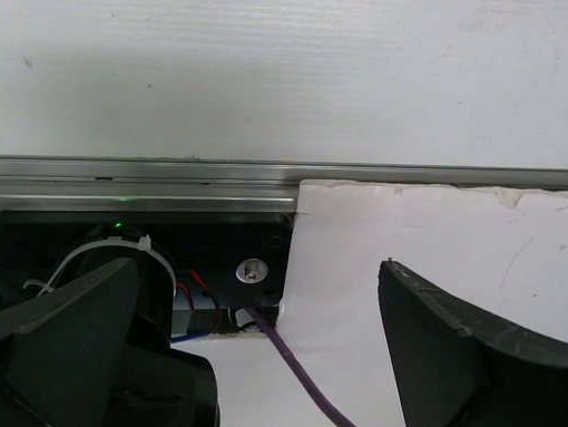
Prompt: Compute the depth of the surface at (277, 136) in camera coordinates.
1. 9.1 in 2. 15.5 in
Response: 1

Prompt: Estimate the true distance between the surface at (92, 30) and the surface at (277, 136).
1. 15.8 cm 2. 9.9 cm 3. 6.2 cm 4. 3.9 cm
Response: 2

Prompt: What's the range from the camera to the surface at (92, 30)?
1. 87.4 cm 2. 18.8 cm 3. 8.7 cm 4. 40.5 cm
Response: 2

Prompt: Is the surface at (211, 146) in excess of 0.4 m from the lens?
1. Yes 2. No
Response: 2

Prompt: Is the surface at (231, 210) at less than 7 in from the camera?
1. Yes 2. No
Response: 2

